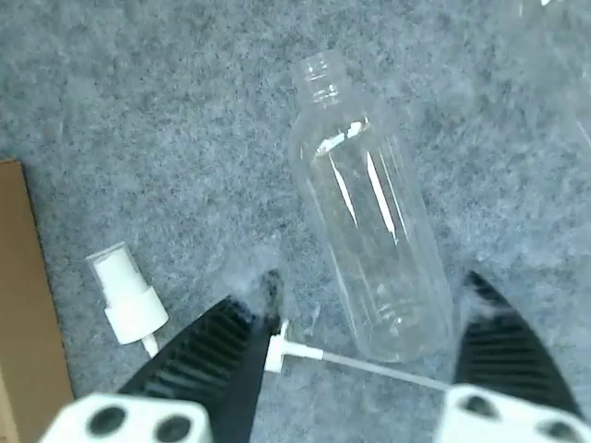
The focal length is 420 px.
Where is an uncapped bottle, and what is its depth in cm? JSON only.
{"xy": [365, 221], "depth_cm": 17.7}
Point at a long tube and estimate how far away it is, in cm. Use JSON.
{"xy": [318, 355], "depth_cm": 19.7}
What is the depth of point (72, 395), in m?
0.21
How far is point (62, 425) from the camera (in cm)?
7.1
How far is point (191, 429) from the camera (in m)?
0.07
